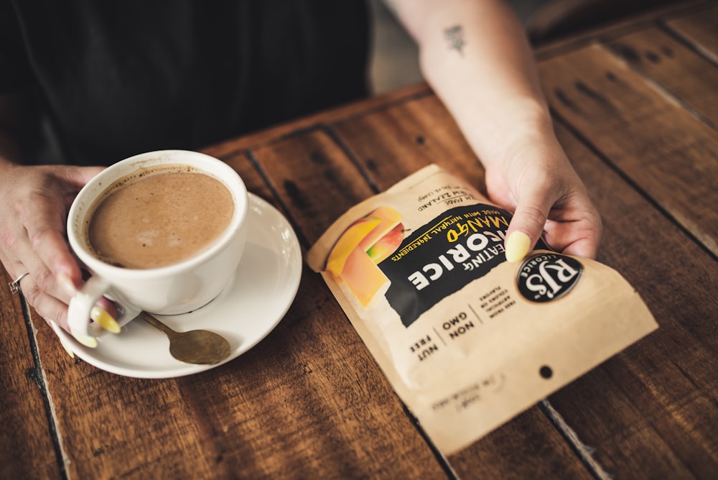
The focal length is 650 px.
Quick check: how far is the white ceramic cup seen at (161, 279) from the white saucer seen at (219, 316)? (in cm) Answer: Somewhere around 5.8 cm.
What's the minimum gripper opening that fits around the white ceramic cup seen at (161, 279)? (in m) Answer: That'd be about 0.095 m.
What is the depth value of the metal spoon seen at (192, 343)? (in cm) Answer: Maybe 38.6 cm.
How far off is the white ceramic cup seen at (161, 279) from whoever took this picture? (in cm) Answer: About 35.4 cm from the camera.
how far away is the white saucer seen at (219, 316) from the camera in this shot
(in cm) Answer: Roughly 40.2 cm from the viewpoint.
